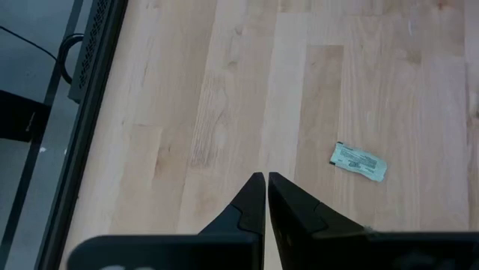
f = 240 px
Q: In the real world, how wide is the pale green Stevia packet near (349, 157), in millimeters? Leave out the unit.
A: 26
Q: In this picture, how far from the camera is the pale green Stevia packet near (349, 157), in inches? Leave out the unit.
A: 11.3
